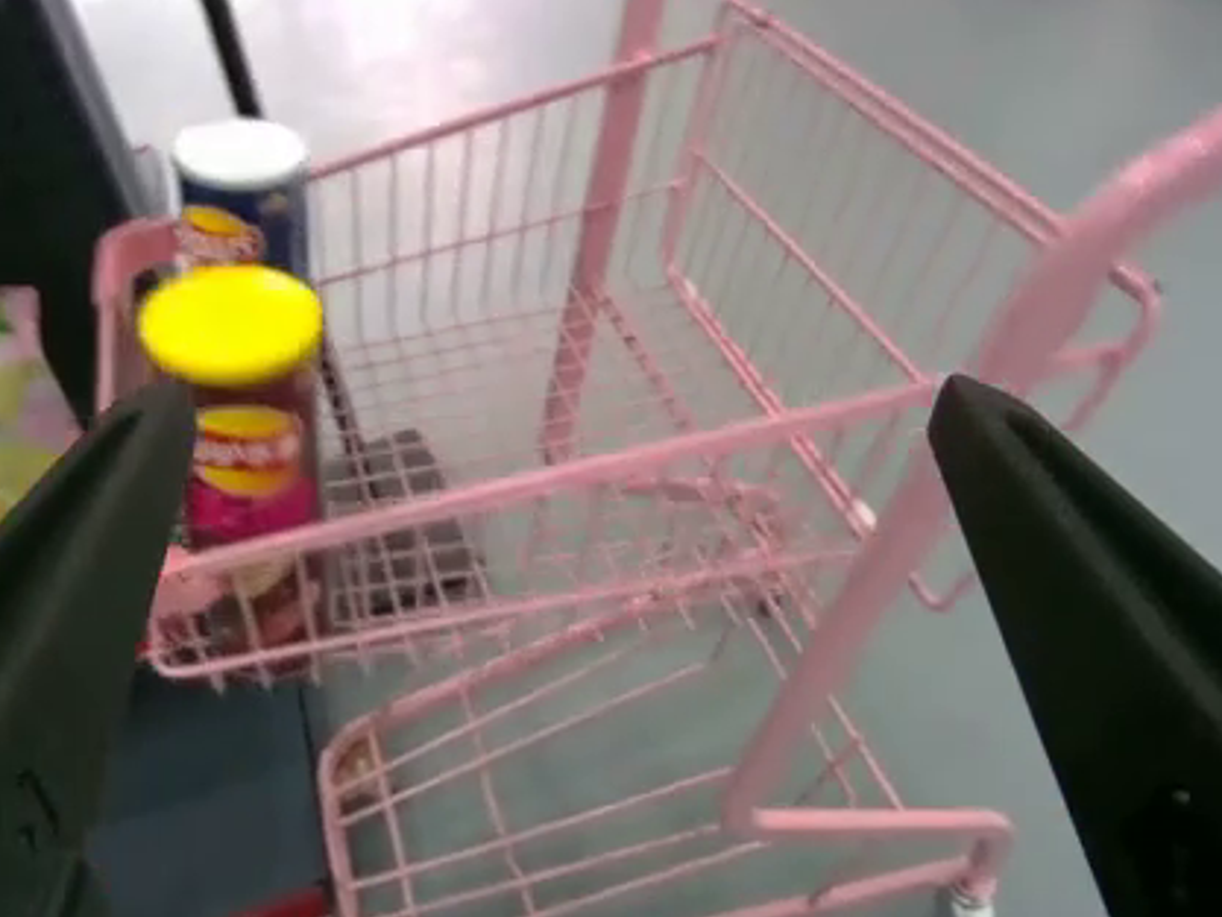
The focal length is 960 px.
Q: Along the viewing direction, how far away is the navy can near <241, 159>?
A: about 0.479 metres
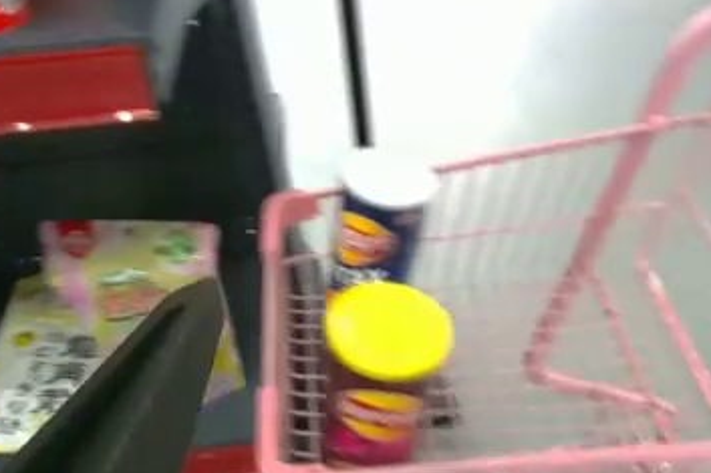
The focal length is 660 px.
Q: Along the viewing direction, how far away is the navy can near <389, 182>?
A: about 0.476 metres
